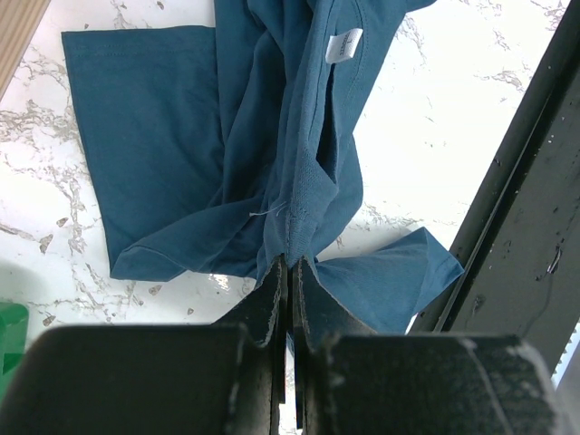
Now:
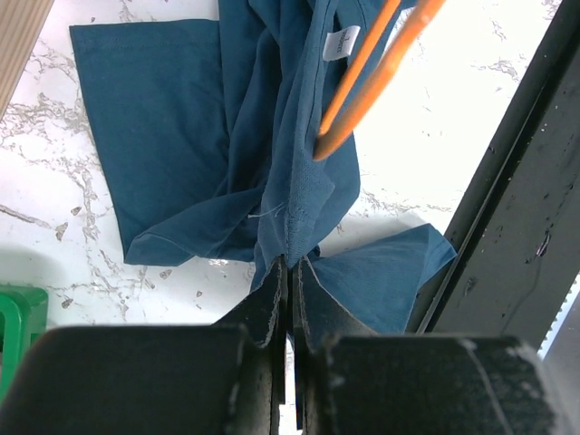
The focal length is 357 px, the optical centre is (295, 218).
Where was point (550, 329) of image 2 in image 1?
[564, 351]
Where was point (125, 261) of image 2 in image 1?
[111, 275]
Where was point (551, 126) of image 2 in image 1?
[558, 137]
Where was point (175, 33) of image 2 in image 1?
[170, 41]
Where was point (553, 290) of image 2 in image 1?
[566, 310]
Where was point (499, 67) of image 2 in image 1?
[503, 77]
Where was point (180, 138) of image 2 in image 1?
[173, 147]
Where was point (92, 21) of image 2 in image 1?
[86, 27]
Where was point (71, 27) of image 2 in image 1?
[63, 33]
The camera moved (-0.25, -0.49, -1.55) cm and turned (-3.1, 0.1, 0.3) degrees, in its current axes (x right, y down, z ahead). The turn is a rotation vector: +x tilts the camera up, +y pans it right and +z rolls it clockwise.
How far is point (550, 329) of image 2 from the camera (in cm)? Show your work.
In image 1: (564, 351)
Lens distortion: small
Without the rotation = (564, 351) rotated by (3.1, -0.1, -0.3) degrees = (559, 328)
Parallax in x = 559 - 550 = 9 px, too small to triangulate
Depth ≈ 36.0 cm
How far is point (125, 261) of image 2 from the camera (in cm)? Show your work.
In image 1: (111, 275)
Lens distortion: small
Without the rotation = (111, 275) rotated by (3.1, -0.1, -0.3) degrees = (112, 256)
Parallax in x = 112 - 125 = -13 px
Pixels from centre = 112 - 295 = -183 px
Depth = (focal length * move right - pixels from centre * move ahead) / parallax = (357 * (-0.25) - (-183) * (-1.55)) / (-13) = (-89.25 - 283.65) / (-13) = -372.9 / (-13) = 28.7 cm
